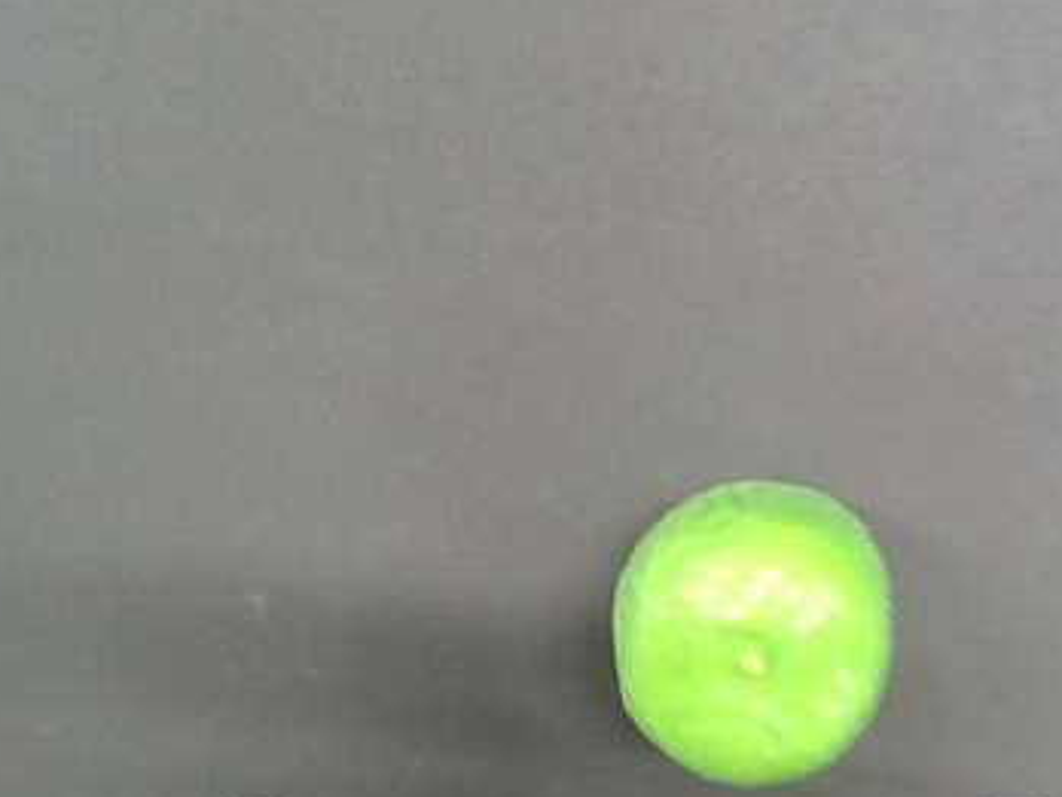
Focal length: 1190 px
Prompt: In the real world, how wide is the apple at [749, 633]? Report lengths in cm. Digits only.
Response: 7

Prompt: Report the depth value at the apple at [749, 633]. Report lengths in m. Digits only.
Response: 0.26

